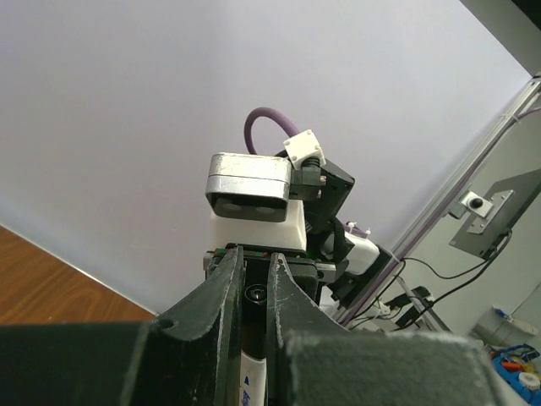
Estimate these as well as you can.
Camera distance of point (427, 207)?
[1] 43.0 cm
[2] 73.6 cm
[2] 73.6 cm
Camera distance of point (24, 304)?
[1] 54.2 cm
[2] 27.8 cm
[1] 54.2 cm
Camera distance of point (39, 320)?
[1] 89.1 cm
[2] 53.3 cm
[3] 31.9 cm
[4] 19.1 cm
[2] 53.3 cm
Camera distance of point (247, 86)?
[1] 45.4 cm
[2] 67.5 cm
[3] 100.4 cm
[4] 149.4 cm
[2] 67.5 cm
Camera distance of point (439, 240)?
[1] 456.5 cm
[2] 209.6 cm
[2] 209.6 cm
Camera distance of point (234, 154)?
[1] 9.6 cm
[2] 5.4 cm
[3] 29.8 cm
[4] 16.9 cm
[4] 16.9 cm
